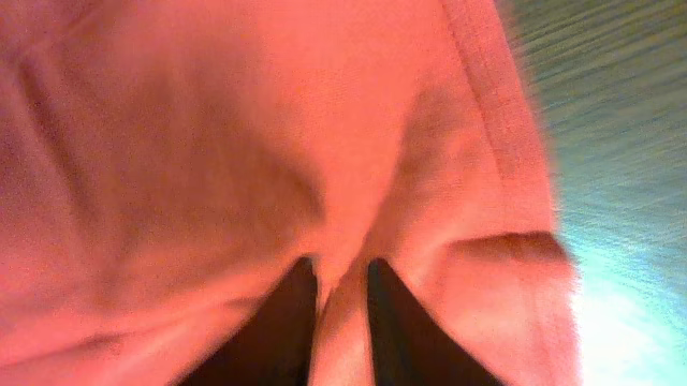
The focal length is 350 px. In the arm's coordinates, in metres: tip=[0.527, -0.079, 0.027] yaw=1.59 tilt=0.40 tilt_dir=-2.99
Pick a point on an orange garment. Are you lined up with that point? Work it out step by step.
Orange garment: at (239, 134)
Spot straight below the gripper: (345, 285)
Error right in the picture ≈ -0.038 m
Error up in the picture ≈ 0.054 m
Picture right, in the arm's axes = (cos(yaw), sin(yaw)) = (cos(1.59), sin(1.59)) = (-0.019, 1.000)
Picture up, in the arm's axes = (-sin(yaw), cos(yaw)) = (-1.000, -0.019)
Move = error right × picture right + error up × picture up = -0.038 × (-0.019, 1.000) + 0.054 × (-1.000, -0.019) = (-0.053, -0.039) m
Goal = tip + move = (0.527, -0.079) + (-0.053, -0.039) = (0.474, -0.118) m
Distance to move = √((-0.053)² + (-0.039)²) = 0.066 m
Lined up (within 0.02 m)? 0.066 ≥ 0.02, so no
